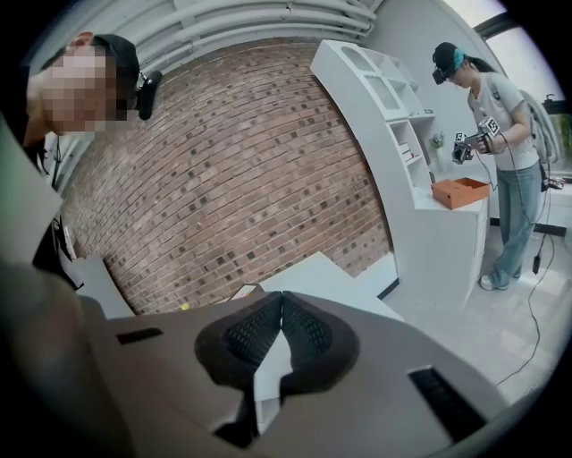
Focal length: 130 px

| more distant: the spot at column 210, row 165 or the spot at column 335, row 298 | The spot at column 210, row 165 |
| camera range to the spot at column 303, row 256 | 84 centimetres |
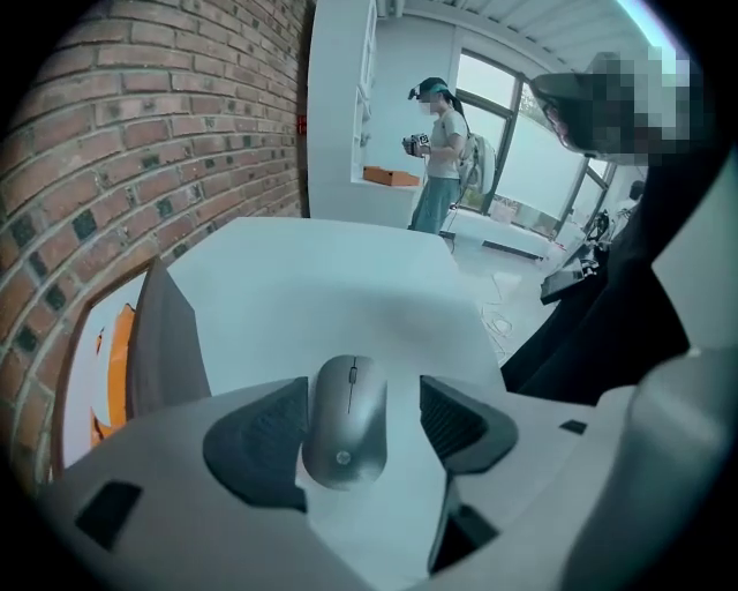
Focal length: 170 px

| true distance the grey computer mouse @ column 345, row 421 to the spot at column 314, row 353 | 8 centimetres |
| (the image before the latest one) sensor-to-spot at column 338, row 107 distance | 77 centimetres |
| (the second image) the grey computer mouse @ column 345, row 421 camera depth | 11 centimetres |
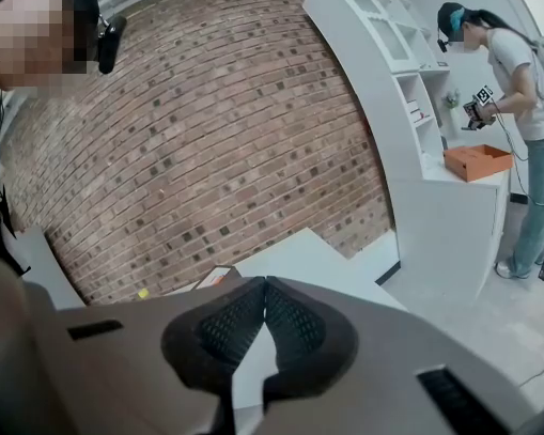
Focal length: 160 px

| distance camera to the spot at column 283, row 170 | 77 centimetres |
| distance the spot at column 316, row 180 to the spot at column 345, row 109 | 46 centimetres |
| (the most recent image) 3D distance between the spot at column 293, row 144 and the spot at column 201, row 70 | 61 centimetres |
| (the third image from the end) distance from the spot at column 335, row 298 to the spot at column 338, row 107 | 120 centimetres |
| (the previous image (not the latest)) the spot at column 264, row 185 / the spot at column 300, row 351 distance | 75 centimetres |
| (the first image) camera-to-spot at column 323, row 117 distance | 76 centimetres |
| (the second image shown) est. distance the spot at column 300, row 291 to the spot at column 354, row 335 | 11 centimetres |
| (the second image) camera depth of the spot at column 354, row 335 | 19 centimetres |
